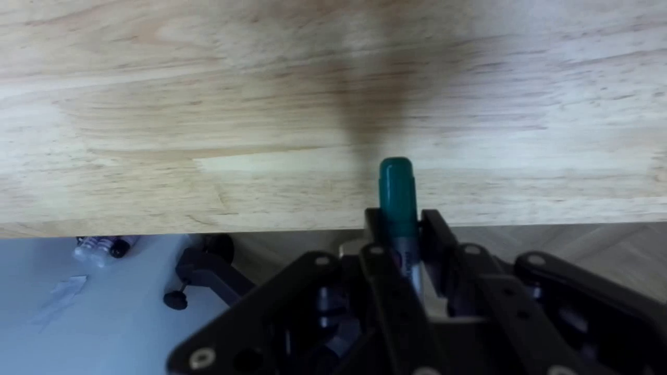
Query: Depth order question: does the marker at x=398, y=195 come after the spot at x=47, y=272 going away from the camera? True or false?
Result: false
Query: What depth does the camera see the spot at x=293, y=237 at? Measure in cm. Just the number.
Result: 136.8
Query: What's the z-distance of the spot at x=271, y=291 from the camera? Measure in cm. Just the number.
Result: 10.4
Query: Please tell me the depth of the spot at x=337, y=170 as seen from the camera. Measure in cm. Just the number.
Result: 23.7
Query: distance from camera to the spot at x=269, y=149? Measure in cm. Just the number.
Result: 23.6
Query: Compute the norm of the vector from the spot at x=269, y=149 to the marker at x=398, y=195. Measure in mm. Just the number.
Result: 104
